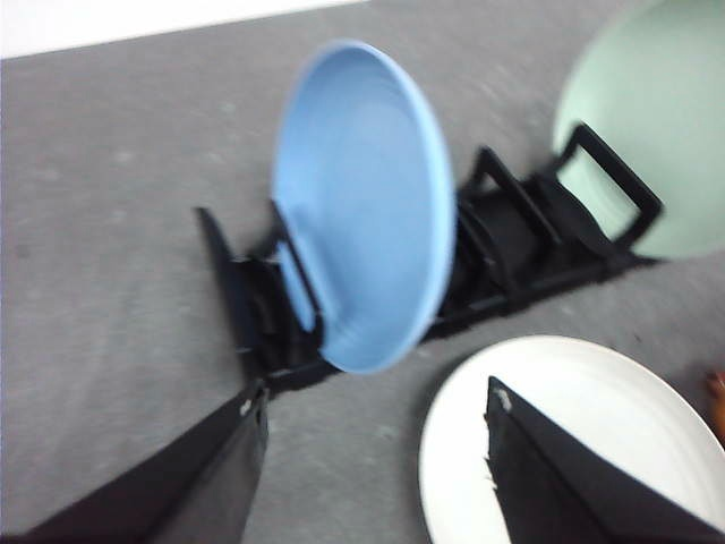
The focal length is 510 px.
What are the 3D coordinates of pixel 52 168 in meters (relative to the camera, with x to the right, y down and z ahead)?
(-0.300, -0.095, 0.479)

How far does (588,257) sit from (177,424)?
342 millimetres

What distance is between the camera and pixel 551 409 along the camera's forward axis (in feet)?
1.21

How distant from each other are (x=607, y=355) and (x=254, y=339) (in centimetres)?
25.1

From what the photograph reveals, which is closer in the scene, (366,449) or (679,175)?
(366,449)

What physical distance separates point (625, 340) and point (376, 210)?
235mm

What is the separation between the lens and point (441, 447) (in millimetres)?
340

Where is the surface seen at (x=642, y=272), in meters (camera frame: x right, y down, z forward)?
(0.233, 0.001, 0.454)

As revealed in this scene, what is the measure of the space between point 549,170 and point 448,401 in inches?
9.58

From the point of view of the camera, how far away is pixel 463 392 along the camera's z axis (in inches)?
14.07

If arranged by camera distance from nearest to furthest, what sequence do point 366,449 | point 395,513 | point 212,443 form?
point 212,443 → point 395,513 → point 366,449

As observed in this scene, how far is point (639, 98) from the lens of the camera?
1.455 ft

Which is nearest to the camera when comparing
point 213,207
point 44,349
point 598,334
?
point 44,349

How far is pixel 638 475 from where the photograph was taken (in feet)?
1.14

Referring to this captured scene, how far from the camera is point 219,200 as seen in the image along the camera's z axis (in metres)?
0.47

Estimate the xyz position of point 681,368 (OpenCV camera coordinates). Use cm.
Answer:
(23.6, 7.6, 40.2)

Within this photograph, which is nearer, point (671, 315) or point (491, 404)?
point (491, 404)

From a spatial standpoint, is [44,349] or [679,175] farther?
[679,175]

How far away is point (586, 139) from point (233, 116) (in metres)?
0.35

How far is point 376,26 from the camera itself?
653 mm

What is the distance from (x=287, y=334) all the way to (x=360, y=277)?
0.222 feet

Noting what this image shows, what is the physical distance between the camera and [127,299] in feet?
1.32

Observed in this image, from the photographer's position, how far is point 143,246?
0.43 meters
